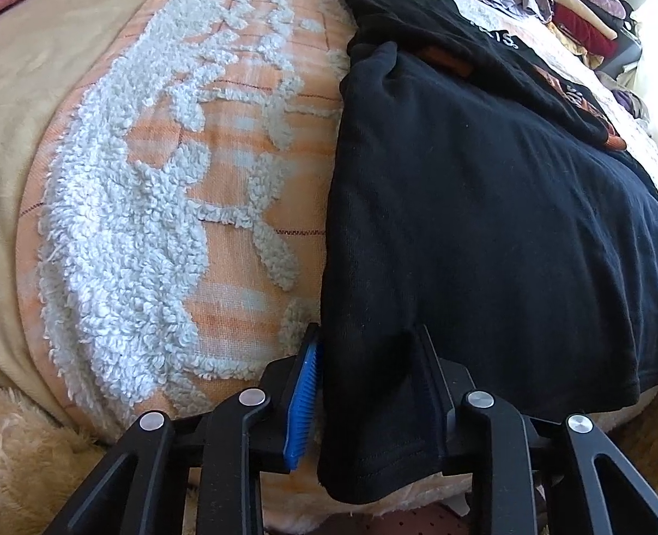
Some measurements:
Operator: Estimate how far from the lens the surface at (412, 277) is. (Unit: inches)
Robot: roughly 4.7 in
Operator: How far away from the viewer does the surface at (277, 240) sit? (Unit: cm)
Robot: roughly 12.2 cm
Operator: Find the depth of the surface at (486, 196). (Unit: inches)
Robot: roughly 5.7 in
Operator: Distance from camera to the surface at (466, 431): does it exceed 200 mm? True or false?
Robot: false
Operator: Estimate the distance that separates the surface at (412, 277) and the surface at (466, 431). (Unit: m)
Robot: roughly 0.064 m
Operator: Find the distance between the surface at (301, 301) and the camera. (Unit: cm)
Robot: roughly 11.6 cm
